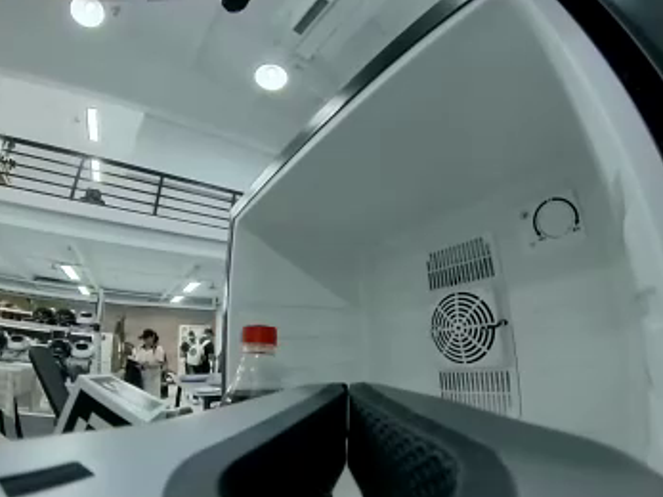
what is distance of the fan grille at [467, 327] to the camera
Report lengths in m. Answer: 0.308
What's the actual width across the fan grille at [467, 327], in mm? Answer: 82
